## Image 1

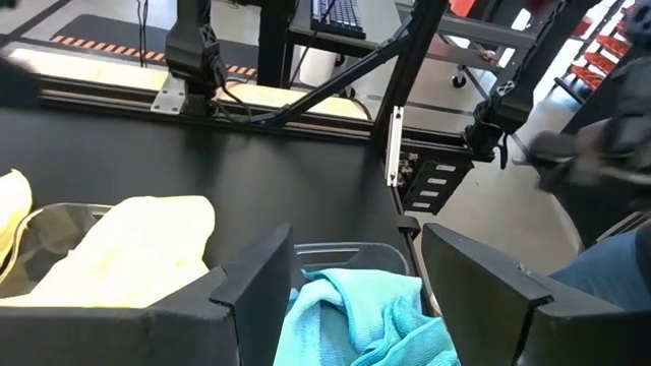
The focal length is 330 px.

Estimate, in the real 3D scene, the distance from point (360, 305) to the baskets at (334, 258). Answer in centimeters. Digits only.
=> 9.0
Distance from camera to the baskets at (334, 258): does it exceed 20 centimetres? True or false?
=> true
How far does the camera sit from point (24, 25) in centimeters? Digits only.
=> 224.4
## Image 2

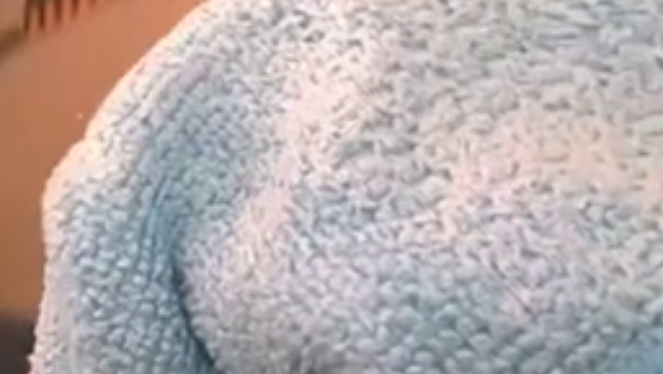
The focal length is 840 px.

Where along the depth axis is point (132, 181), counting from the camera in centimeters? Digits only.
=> 10.2
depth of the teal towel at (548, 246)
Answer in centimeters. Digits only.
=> 8.4
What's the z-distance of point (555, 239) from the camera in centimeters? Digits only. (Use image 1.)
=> 187.3
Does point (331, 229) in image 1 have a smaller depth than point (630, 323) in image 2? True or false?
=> false
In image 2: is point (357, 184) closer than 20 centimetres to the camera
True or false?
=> true
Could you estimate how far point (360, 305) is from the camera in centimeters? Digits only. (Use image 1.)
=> 30.2
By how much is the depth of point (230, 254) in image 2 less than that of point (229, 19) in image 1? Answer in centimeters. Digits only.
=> 289.9
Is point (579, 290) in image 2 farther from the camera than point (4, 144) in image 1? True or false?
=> false
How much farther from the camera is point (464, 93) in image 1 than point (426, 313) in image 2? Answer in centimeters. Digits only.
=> 286.8
